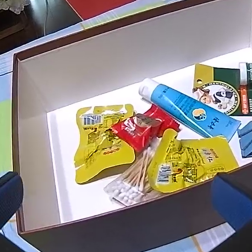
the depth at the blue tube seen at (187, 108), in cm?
It's roughly 40.1 centimetres from the lens.
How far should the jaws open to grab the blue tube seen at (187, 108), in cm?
Maybe 3.7 centimetres.
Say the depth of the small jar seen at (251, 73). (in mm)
Maybe 409 millimetres.
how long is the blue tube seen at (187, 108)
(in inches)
Around 5.7 inches long.
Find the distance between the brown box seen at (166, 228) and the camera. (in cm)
26.6 centimetres, roughly.
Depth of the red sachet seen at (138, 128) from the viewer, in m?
Roughly 0.383 metres from the viewpoint.
